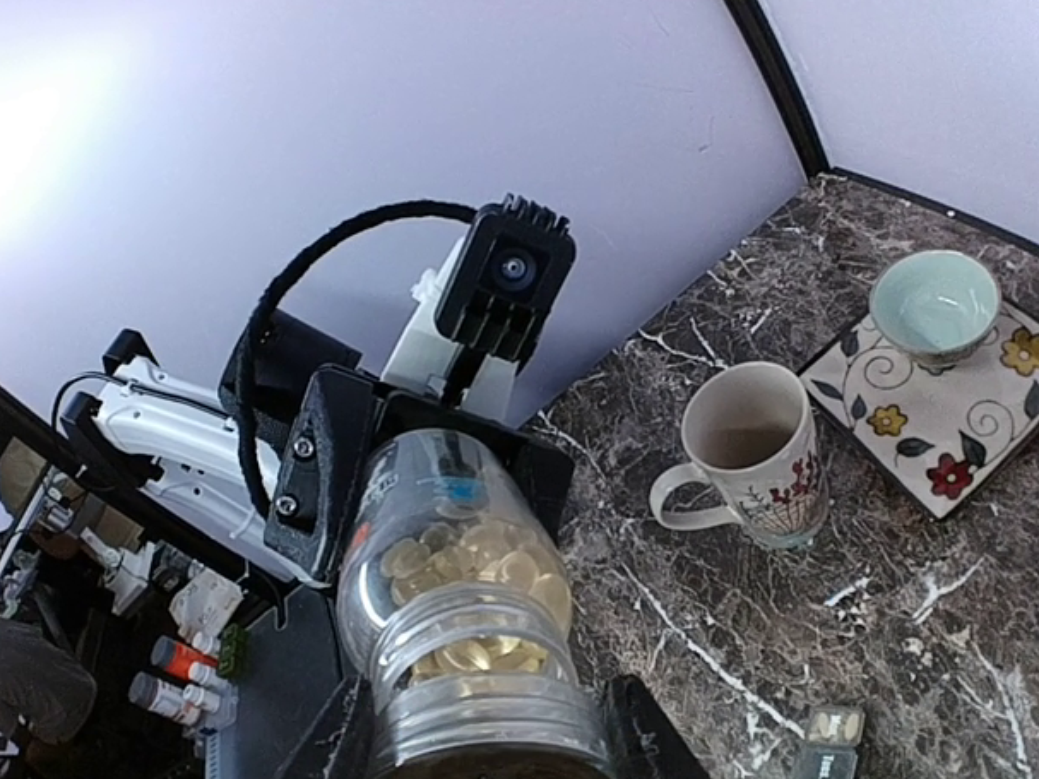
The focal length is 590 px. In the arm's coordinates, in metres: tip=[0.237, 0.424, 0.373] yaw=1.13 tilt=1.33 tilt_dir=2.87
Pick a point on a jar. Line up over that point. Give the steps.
Jar: pixel (454, 593)
Going straight down, the gripper lands at: (490, 704)
Offset right in the picture ≈ 0.000 m
Offset up in the picture ≈ 0.017 m
Picture right, in the arm's axes = (cos(yaw), sin(yaw)) = (cos(1.13), sin(1.13)) = (0.427, 0.904)
Picture up, in the arm's axes = (-sin(yaw), cos(yaw)) = (-0.904, 0.427)
Move = offset right × picture right + offset up × picture up = 0.000 × (0.427, 0.904) + 0.017 × (-0.904, 0.427) = (-0.015, 0.007) m
Goal = tip + move = (0.237, 0.424) + (-0.015, 0.007) = (0.222, 0.431) m
Length of the move = √((-0.015)² + 0.007²) = 0.017 m
Lined up to begin with (within 0.02 m)? 0.017 < 0.02, so yes
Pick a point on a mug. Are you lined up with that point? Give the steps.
Mug: pixel (747, 430)
Going straight down, the gripper lands at: (490, 704)
Offset right in the picture ≈ 0.047 m
Offset up in the picture ≈ 0.256 m
Picture right, in the arm's axes = (cos(yaw), sin(yaw)) = (cos(1.13), sin(1.13)) = (0.427, 0.904)
Picture up, in the arm's axes = (-sin(yaw), cos(yaw)) = (-0.904, 0.427)
Move = offset right × picture right + offset up × picture up = 0.047 × (0.427, 0.904) + 0.256 × (-0.904, 0.427) = (-0.211, 0.152) m
Goal = tip + move = (0.237, 0.424) + (-0.211, 0.152) = (0.026, 0.576) m
Length of the move = √((-0.211)² + 0.152²) = 0.260 m
Lined up (within 0.02 m)? 0.260 ≥ 0.02, so no
